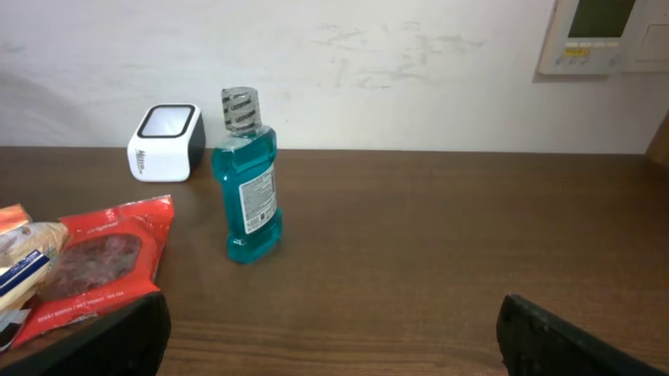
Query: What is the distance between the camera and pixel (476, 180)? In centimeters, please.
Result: I'd say 52.9 centimeters.
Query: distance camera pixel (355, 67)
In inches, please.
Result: About 22.0 inches.
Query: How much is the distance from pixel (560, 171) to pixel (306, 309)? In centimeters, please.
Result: ~49.1 centimeters
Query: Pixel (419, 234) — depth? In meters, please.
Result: It's about 0.406 meters away.
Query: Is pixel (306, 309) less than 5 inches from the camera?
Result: no
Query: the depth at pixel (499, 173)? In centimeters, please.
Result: 54.7 centimeters, roughly.
